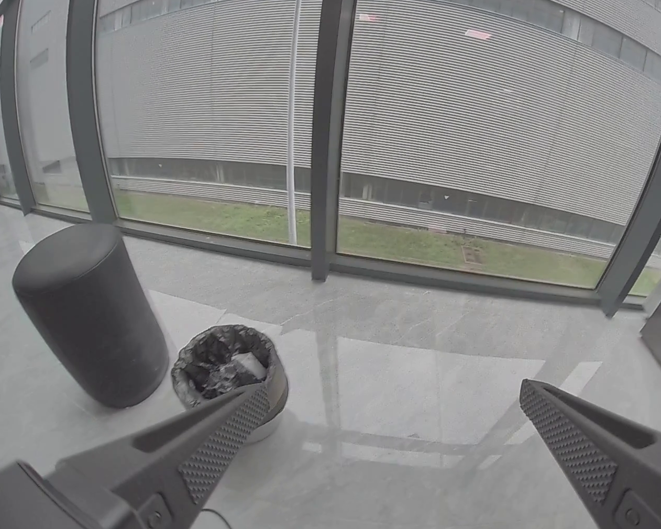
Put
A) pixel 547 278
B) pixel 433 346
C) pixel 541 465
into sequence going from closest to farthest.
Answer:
pixel 541 465
pixel 433 346
pixel 547 278

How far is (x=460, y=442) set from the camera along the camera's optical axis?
1.940ft

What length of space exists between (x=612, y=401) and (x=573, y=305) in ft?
1.743

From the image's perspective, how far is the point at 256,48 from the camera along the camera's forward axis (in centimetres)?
85.7

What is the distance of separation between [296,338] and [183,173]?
97.9 centimetres

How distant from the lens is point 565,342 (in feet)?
2.628

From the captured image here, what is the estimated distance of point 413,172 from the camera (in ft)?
3.188

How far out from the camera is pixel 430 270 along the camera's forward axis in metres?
1.155

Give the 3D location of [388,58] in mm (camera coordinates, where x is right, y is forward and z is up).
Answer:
(167, 760, 694)

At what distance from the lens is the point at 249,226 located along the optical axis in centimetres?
133.5

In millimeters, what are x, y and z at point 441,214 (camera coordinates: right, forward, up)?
(449, 1031, 204)

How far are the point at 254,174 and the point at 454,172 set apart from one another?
84.2cm

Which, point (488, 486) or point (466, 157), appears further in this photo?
point (466, 157)

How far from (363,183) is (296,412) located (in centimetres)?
84.1

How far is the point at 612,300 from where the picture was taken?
858 mm

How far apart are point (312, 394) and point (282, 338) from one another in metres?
0.239

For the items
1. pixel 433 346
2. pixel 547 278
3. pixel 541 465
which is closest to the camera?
pixel 541 465

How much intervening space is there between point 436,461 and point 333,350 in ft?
1.500

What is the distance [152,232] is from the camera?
145.7cm

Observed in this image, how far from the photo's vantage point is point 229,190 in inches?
49.18

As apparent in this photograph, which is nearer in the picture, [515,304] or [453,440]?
[453,440]

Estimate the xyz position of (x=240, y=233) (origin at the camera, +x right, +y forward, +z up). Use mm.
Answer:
(-461, 1377, 153)

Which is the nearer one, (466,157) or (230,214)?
(466,157)
